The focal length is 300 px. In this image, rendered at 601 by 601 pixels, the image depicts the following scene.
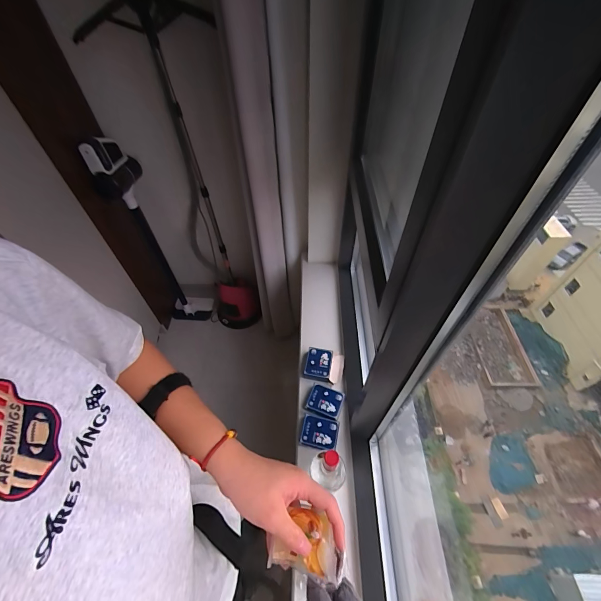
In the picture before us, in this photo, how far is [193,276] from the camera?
5.731 ft

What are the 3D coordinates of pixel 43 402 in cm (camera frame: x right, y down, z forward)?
(-17.7, 7.0, 20.8)

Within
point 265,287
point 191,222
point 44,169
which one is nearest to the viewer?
point 44,169

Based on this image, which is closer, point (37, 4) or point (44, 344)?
point (44, 344)

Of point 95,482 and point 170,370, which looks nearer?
point 95,482

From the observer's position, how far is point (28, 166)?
38.95 inches

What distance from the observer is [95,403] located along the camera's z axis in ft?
0.79

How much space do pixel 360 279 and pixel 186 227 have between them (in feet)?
2.92

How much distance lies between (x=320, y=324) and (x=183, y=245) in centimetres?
84.0

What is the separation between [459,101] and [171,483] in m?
0.44

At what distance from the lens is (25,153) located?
96.1cm

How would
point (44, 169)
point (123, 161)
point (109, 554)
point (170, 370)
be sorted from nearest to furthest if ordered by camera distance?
1. point (109, 554)
2. point (170, 370)
3. point (44, 169)
4. point (123, 161)

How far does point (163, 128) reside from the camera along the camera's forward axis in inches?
42.69

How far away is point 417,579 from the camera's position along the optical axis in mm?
692

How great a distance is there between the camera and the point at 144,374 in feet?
1.23

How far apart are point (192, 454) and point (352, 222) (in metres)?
1.04

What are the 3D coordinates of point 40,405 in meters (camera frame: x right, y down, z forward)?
(-0.177, 0.071, 0.205)

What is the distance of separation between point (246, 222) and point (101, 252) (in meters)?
0.61

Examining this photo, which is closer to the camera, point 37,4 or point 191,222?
point 37,4

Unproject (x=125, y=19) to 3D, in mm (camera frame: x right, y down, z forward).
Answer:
(-450, -721, 773)

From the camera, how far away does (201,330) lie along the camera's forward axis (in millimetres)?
1798

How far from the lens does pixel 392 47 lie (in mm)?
703

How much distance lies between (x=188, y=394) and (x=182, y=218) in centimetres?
125.8
